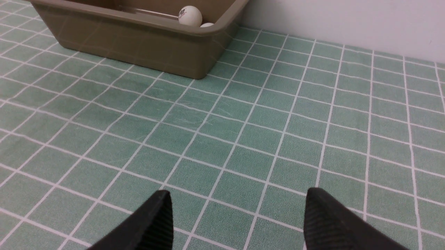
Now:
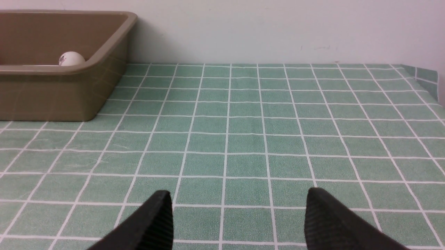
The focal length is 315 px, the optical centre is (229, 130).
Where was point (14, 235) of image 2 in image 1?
[130, 171]
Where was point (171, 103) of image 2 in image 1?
[276, 78]
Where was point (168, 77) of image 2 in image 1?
[276, 48]
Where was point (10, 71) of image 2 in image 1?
[146, 22]
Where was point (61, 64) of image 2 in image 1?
[181, 17]
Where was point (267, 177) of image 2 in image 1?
[364, 180]
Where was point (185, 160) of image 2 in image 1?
[283, 141]
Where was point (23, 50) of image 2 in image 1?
out of view
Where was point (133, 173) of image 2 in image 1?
[233, 141]
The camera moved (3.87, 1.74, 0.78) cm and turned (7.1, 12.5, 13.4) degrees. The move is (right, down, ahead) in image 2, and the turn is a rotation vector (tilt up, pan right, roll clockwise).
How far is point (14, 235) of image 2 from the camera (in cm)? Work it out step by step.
In image 1: (130, 171)
Lens distortion: small
Without the rotation = (130, 171) rotated by (-7.1, -12.5, -13.4) degrees = (63, 251)
Parallax in x = 63 − 14 = 49 px
Pixels from centre = 63 − 229 = -166 px
Depth = (focal length × move right − pixels from centre × move ahead) ÷ parallax = (315 × 3.87 − (-166) × 0.78) ÷ 49 = (1219.05 − (-129.48)) ÷ 49 = 1348.53 ÷ 49 = 27.5 cm
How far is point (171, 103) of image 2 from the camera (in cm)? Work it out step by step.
In image 1: (276, 78)
Lens distortion: small
Without the rotation = (276, 78) rotated by (-7.1, -12.5, -13.4) degrees = (199, 116)
Parallax in x = 199 − 171 = 28 px
Pixels from centre = 199 − 229 = -30 px
Depth = (focal length × move right − pixels from centre × move ahead) ÷ parallax = (315 × 3.87 − (-30) × 0.78) ÷ 28 = (1219.05 − (-23.4)) ÷ 28 = 1242.45 ÷ 28 = 44.4 cm
